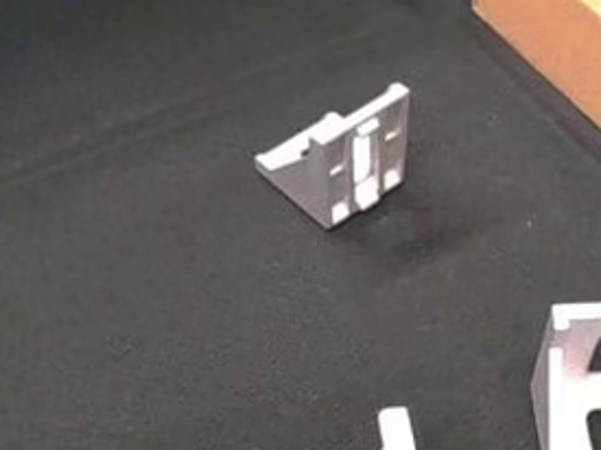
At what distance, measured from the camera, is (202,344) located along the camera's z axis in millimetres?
261

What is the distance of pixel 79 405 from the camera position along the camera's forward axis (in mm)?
249

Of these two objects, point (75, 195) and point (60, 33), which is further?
point (60, 33)

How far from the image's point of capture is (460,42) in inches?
13.67

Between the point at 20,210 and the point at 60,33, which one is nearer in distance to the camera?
the point at 20,210

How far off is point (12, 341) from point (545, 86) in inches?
8.29

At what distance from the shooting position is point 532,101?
32.2 cm

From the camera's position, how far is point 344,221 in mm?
289

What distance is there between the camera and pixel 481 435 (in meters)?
0.24

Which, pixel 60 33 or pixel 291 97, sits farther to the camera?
pixel 60 33

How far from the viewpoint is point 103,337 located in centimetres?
26.4

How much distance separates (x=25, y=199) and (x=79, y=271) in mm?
42

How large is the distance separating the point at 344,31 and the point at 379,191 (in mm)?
94

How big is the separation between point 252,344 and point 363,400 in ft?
0.13

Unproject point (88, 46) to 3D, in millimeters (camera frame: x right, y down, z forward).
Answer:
(-88, -73, 360)

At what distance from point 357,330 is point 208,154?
0.09 metres

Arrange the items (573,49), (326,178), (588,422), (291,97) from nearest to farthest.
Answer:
1. (588,422)
2. (326,178)
3. (573,49)
4. (291,97)

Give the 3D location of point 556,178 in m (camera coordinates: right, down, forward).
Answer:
(0.086, -0.015, 0.297)

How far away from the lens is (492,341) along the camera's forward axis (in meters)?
0.26

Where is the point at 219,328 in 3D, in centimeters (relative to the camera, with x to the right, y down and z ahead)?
(-2.5, 3.2, 26.4)

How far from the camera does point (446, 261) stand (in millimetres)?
276

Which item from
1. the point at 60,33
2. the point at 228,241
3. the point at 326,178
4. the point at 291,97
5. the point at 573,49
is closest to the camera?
the point at 326,178

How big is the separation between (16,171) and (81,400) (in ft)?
0.34
